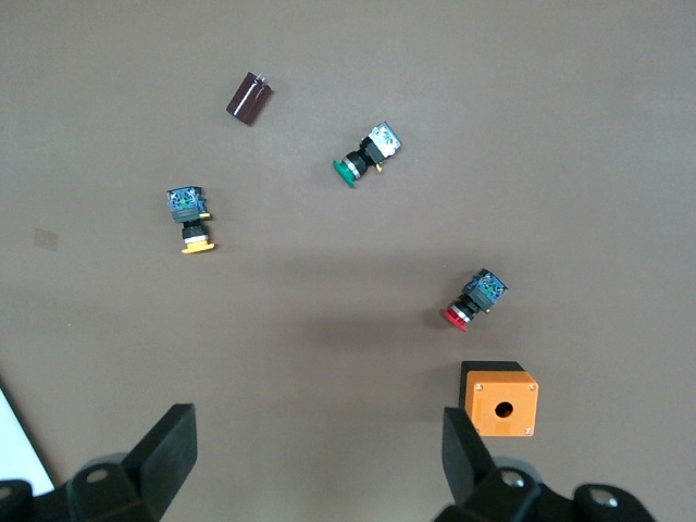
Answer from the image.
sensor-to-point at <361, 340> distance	0.557 metres
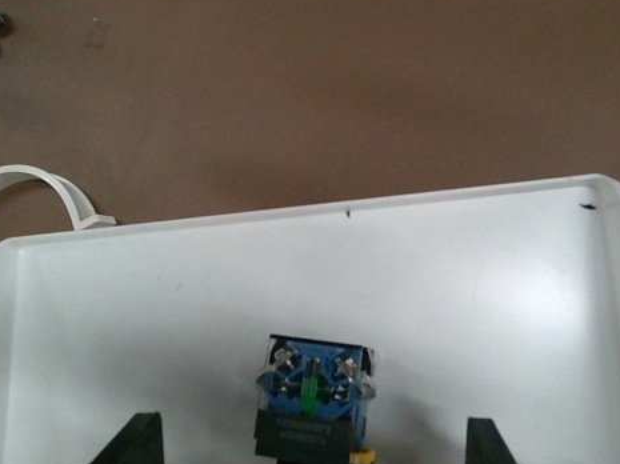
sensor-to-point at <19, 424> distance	0.239 metres
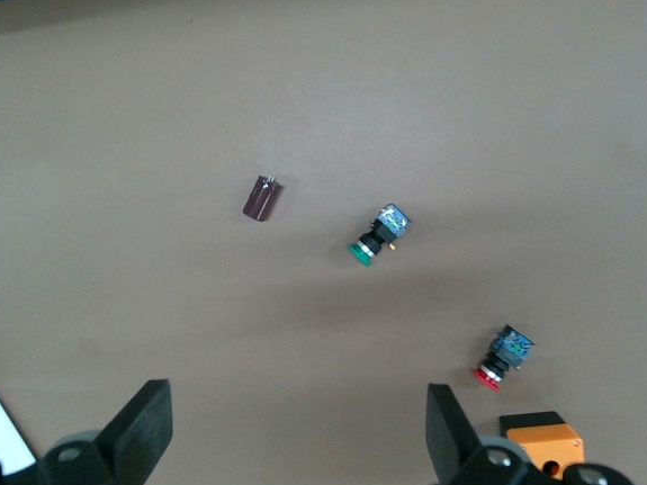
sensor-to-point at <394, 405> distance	0.585 metres
